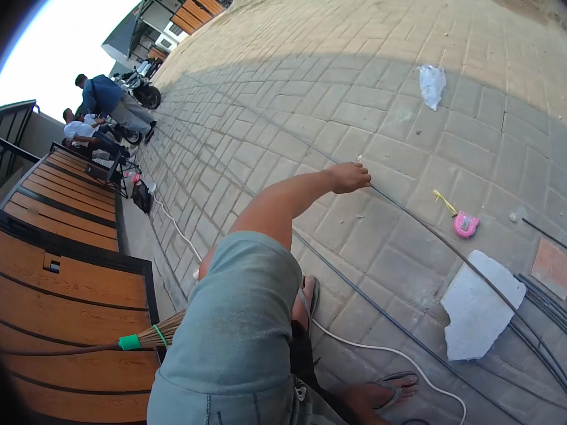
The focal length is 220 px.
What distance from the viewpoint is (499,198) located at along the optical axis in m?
0.392

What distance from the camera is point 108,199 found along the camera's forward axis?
7.332 feet

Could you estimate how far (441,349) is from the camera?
15.00 inches

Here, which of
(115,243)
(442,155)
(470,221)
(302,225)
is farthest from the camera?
(115,243)

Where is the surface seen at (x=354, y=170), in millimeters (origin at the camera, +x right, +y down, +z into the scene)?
(184, -111, 546)

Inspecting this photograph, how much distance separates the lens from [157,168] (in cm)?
205.8

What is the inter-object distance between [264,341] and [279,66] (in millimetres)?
1564

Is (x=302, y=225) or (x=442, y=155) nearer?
(x=442, y=155)

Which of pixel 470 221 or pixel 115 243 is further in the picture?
pixel 115 243

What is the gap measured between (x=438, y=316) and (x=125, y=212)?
3048mm

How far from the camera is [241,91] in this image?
4.651ft

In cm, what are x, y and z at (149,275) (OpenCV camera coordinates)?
(-81.5, 37.0, 109.9)

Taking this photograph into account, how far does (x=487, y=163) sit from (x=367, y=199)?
0.431 meters

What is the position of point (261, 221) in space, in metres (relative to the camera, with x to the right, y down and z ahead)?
(-0.028, 0.011, 0.274)

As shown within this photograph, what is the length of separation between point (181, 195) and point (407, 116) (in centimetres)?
139.2

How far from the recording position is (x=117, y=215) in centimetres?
230.2

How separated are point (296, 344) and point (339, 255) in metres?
0.343

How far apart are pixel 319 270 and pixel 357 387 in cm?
38.8

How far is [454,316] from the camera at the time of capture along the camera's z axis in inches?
13.57

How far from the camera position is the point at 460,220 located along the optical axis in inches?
17.06

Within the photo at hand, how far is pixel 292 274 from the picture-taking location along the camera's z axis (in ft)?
0.777

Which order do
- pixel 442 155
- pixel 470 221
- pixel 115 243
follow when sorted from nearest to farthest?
pixel 470 221 < pixel 442 155 < pixel 115 243

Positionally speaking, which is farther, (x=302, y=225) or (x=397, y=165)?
(x=302, y=225)
